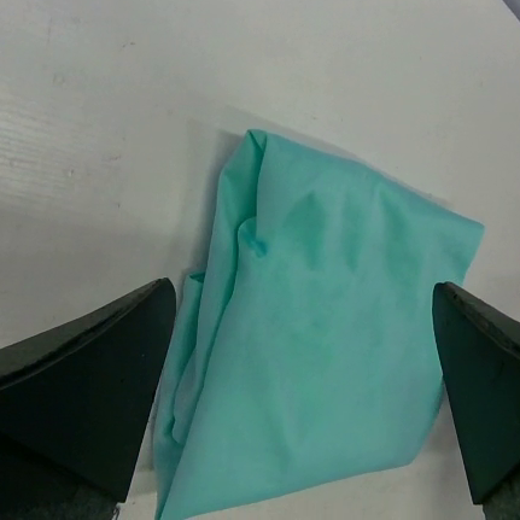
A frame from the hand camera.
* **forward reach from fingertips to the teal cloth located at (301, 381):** 0.042m
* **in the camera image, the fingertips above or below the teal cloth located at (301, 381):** Above
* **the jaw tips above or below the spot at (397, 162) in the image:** Below
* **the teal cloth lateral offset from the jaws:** Left: 0.009m
